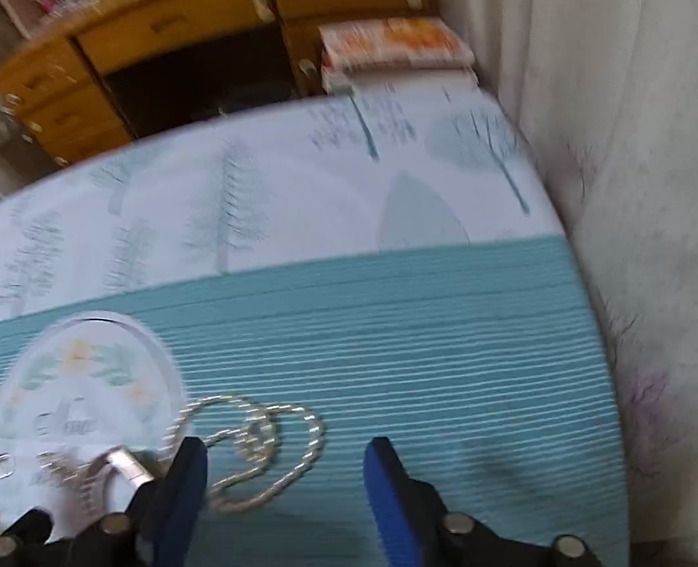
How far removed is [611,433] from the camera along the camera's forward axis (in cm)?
17.7

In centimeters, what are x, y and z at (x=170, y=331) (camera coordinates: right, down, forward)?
(-11.4, 2.9, 23.6)

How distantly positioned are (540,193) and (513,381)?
14.9 cm

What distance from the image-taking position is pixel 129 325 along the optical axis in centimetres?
24.2

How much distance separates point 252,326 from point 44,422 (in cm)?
17.1

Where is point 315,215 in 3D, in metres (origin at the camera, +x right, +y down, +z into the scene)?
(-0.022, -0.048, 0.273)

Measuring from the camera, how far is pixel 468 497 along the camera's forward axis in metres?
0.17

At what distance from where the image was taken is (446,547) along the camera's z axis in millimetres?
65

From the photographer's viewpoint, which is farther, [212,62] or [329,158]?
[212,62]

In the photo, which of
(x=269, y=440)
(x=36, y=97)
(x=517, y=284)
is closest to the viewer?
(x=269, y=440)

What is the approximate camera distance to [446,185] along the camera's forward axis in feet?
0.91

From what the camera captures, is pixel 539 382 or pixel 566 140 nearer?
pixel 539 382

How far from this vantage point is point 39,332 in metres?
0.25

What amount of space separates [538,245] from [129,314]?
28.3cm

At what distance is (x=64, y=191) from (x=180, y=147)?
0.15m

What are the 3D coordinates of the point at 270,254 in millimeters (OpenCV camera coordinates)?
(-51, -20, 259)

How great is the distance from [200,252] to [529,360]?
0.23 meters

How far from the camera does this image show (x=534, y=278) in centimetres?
23.2

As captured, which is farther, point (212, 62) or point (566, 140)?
point (212, 62)

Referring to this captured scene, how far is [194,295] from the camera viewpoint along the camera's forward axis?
0.25 metres

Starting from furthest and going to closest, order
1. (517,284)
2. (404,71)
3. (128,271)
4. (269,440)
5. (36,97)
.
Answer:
(36,97) → (404,71) → (128,271) → (517,284) → (269,440)

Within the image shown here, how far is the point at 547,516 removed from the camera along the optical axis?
159mm

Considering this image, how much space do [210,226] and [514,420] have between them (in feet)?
0.78
